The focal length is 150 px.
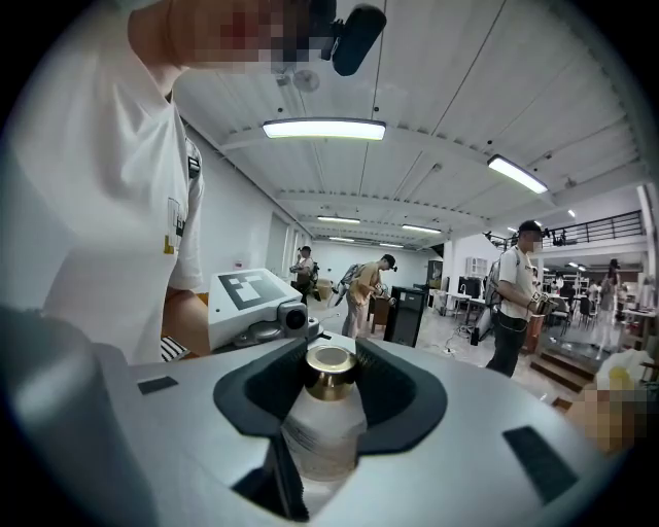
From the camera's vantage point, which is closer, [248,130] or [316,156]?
[248,130]

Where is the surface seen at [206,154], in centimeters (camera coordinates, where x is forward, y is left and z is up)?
(157.7, 179.9, 154.9)

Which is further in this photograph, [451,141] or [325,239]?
[325,239]

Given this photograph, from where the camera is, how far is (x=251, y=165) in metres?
2.38

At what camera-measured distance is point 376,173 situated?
2436 millimetres

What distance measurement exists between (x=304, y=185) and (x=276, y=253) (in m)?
2.23

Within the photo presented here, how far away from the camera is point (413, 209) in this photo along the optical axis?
130.52 inches

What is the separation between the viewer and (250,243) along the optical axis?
3156mm

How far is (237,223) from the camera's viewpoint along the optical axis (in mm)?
2630

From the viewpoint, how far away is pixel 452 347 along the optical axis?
7.431ft

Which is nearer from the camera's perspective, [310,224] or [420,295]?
[420,295]

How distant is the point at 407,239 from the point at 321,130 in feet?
14.34

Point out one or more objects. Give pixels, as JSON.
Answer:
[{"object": "gold cap", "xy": [330, 373]}]

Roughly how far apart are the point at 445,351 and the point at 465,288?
2955 mm

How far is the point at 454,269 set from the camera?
172.28 inches

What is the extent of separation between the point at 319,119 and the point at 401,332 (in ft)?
9.07

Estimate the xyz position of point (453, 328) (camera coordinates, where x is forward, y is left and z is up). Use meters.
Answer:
(3.136, -3.015, -1.636)

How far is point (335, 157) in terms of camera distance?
2175 millimetres
